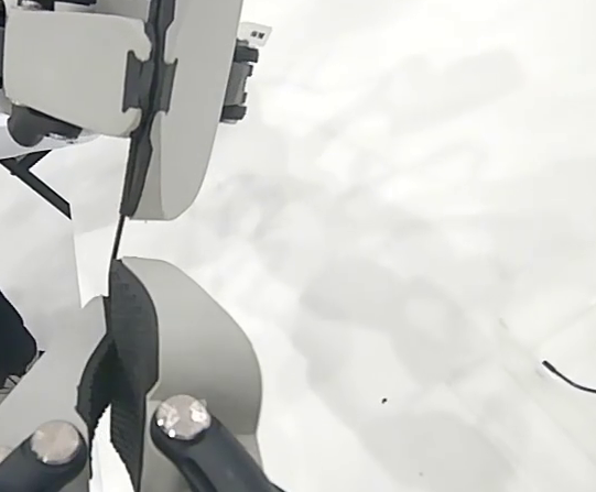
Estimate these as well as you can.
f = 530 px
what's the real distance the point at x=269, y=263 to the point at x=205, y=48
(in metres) about 0.209 metres
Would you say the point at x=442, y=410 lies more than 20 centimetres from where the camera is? yes
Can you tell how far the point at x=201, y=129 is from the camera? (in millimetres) about 109 millimetres
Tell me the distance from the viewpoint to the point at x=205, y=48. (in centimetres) about 10.2 centimetres
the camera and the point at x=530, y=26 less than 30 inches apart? yes
